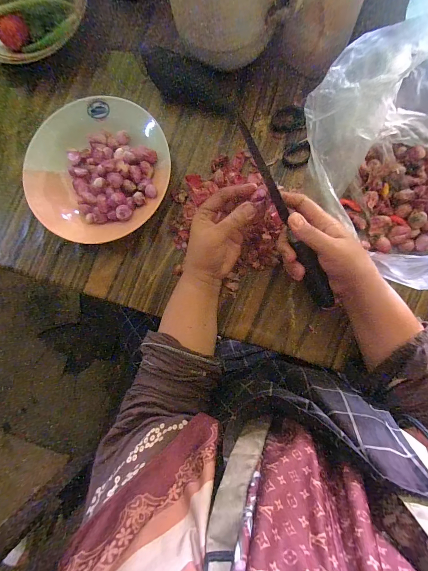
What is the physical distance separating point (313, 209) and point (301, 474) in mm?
244

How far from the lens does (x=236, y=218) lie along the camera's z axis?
0.981ft

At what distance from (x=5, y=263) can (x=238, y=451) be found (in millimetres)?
420

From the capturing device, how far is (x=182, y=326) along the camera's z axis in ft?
1.124

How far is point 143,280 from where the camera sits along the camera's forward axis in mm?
402

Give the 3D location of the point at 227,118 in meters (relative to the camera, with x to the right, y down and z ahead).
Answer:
(0.020, -0.242, 0.401)

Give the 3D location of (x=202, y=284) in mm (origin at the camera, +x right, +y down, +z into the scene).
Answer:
(-14, -1, 342)

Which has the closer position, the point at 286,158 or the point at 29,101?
the point at 286,158

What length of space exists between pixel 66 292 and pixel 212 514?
0.332 meters

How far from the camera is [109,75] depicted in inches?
17.27

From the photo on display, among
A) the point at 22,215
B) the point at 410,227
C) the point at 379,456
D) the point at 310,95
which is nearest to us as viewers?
the point at 379,456

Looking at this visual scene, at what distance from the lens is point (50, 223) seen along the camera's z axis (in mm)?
375

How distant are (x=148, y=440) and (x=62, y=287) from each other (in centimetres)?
24.8

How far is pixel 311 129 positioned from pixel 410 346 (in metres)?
0.262

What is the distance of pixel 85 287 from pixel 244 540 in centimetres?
34.8

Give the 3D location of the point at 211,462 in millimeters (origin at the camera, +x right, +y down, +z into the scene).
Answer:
(-3, 151, 237)

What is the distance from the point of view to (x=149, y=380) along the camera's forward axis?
33.8cm

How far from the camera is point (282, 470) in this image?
203 millimetres

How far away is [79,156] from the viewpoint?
0.396 metres

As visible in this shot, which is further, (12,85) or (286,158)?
(12,85)

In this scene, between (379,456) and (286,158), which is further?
(286,158)

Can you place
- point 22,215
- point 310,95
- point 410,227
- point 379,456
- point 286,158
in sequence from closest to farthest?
1. point 379,456
2. point 310,95
3. point 410,227
4. point 286,158
5. point 22,215

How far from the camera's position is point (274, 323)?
0.383 meters
